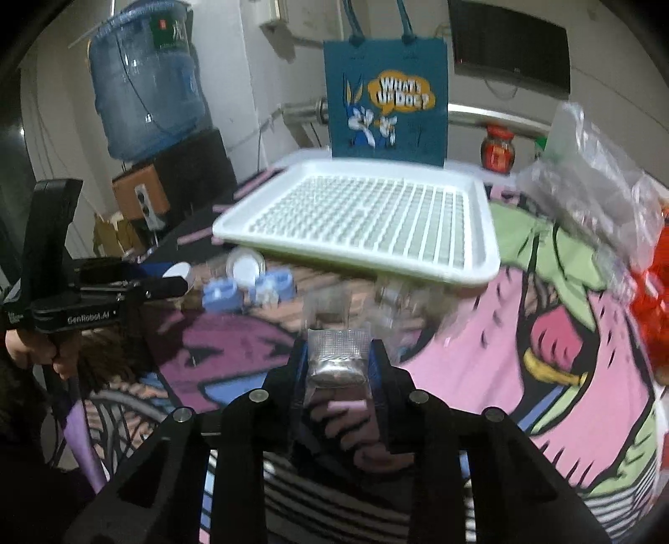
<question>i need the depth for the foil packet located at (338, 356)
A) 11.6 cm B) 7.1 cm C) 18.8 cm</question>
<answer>A</answer>
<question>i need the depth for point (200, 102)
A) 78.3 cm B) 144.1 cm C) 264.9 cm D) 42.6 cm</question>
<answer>D</answer>
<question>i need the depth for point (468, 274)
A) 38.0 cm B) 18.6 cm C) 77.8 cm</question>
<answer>B</answer>
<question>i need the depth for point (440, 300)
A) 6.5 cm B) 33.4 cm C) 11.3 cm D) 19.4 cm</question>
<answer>D</answer>
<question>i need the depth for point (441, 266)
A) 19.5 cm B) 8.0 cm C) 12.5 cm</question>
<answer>A</answer>
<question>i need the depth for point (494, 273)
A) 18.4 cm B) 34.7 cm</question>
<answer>A</answer>
